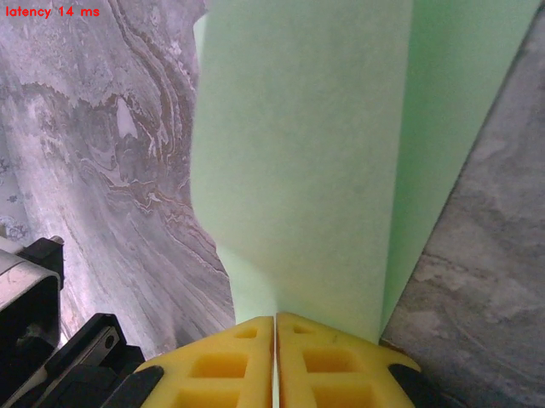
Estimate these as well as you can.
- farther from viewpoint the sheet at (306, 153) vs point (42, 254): point (42, 254)
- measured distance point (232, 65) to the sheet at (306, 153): 3.1 centimetres
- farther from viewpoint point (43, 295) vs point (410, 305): point (43, 295)
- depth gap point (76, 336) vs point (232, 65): 7.1 centimetres
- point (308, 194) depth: 7.4 centimetres
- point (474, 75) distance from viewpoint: 4.7 centimetres
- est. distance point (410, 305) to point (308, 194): 3.0 centimetres
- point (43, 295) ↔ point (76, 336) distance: 6.6 centimetres
